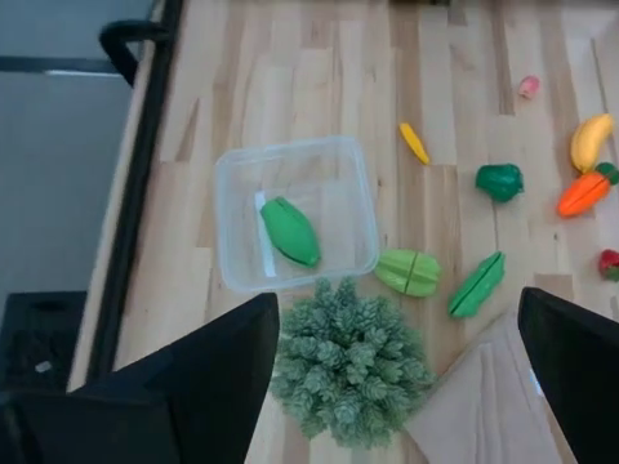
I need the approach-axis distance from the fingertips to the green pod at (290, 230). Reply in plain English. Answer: Looking down the gripper's axis, the fingertips are behind the green pod at (290, 230) by 35.1 centimeters.
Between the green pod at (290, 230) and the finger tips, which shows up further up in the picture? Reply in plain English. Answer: The green pod at (290, 230) is further up in the picture.
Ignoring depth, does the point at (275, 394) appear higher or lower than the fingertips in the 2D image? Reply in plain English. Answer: The point at (275, 394) is lower in the 2D image.
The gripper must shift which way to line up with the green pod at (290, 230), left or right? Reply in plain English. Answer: To center on the green pod at (290, 230), the arm must translate left.
